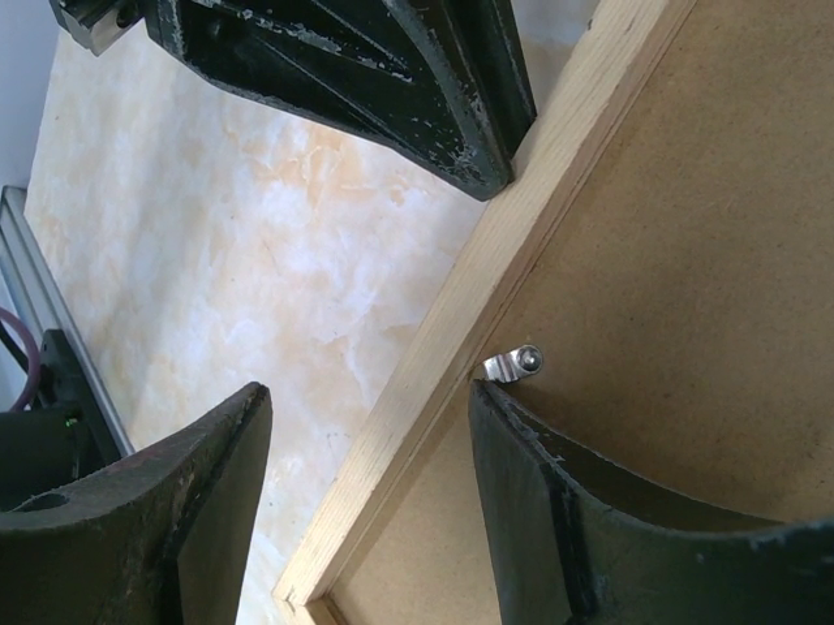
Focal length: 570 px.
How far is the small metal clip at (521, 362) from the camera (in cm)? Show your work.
Physical size: about 1.5 cm
Endpoints: (486, 375), (542, 355)
Apparent size = sqrt((542 - 486)^2 + (375 - 355)^2) = 59 px
Depth = focal length * physical size / apparent size = 570 * 1.5 / 59 = 14.5 cm
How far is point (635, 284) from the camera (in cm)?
12.5
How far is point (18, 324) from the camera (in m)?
0.38
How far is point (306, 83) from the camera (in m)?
0.13
